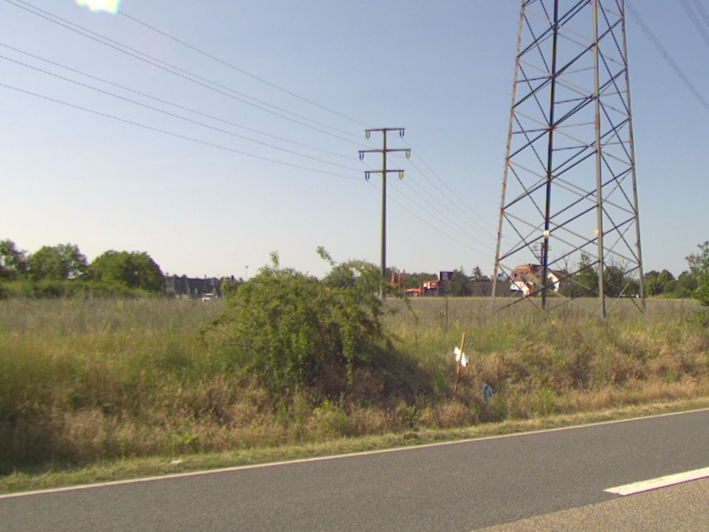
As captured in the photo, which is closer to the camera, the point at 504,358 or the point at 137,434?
the point at 137,434

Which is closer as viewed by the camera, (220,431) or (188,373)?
(220,431)

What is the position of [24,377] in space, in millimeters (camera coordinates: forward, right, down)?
(10787, -4520, 1498)

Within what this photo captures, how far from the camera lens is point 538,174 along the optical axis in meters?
38.2

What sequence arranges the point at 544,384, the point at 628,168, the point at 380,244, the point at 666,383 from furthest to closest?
the point at 380,244
the point at 628,168
the point at 666,383
the point at 544,384

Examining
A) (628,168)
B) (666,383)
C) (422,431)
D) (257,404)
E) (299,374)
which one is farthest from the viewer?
(628,168)

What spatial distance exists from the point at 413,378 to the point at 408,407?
1.06 metres

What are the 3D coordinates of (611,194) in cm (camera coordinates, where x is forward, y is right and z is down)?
(3698, 1319, -354)

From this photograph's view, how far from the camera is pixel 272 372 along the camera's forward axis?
12432 mm

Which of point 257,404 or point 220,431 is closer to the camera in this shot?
point 220,431

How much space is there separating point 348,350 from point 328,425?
9.23 feet

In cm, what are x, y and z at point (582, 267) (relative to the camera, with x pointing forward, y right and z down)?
(3603, 1144, 5)

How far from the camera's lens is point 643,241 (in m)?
40.0

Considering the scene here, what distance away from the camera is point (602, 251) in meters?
35.5

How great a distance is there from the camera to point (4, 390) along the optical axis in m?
10.3

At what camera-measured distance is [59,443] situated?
9.51 m

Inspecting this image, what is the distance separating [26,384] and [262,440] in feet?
10.6

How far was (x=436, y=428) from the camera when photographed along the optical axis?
40.4 ft

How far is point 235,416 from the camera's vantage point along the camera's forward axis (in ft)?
37.3

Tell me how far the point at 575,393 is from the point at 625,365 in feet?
9.98

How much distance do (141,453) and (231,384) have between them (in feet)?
8.05

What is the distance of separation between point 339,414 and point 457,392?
10.2 feet

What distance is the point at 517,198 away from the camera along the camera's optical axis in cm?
4084
